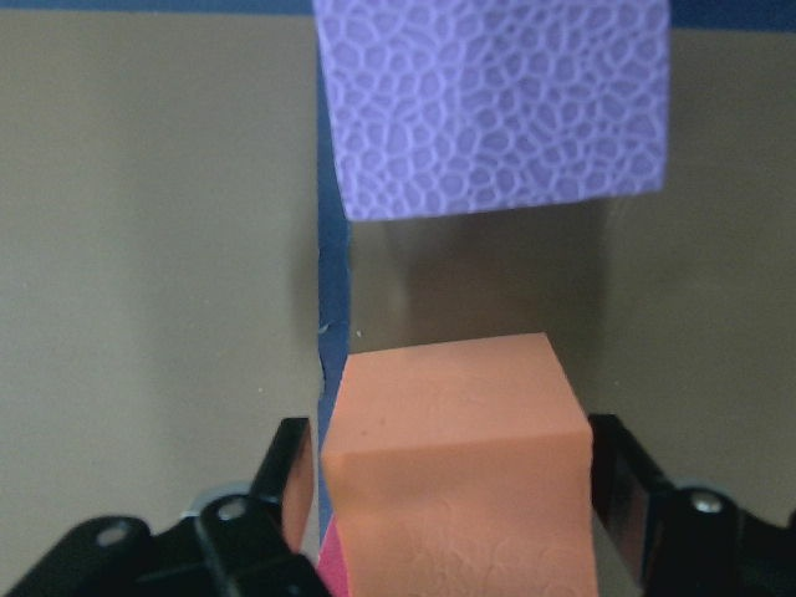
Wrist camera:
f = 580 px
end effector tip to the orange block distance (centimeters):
3.4
